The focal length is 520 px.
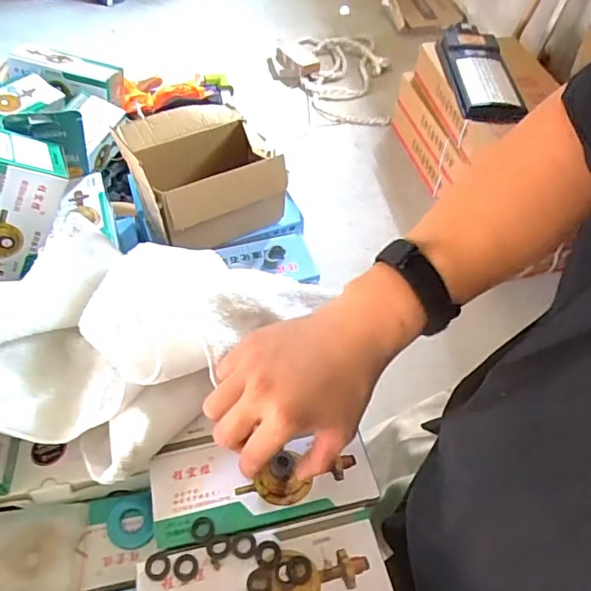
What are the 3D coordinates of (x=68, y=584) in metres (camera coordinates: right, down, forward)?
(-0.193, 0.246, 0.442)

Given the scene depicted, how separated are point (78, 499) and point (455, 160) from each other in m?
1.770

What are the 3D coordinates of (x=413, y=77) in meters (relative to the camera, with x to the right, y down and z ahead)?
(0.474, -0.875, 2.079)

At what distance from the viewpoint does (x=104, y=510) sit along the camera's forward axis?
471mm

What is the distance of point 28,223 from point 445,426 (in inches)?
17.71

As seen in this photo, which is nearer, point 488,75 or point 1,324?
point 1,324

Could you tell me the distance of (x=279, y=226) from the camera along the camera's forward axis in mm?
623

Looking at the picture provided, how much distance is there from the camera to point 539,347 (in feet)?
1.019

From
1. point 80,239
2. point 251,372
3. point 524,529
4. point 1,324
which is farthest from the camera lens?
point 80,239

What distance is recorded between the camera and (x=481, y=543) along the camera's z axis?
296 millimetres

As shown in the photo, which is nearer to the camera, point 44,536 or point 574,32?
point 44,536

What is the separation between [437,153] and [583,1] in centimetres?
103.8

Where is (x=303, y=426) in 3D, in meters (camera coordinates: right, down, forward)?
(0.005, 0.087, 0.346)

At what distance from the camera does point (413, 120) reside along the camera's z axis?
7.054 feet

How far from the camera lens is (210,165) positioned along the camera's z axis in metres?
0.595

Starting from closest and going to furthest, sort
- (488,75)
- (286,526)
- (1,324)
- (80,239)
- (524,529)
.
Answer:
(524,529) < (286,526) < (1,324) < (80,239) < (488,75)

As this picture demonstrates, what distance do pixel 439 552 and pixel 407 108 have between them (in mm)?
2125

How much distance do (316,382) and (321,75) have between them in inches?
101.02

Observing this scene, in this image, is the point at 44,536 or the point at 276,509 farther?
the point at 44,536

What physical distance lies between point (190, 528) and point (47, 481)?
153 millimetres

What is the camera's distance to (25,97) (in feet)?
2.689

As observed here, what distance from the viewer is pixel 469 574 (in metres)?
0.308

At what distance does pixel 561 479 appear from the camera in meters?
0.243
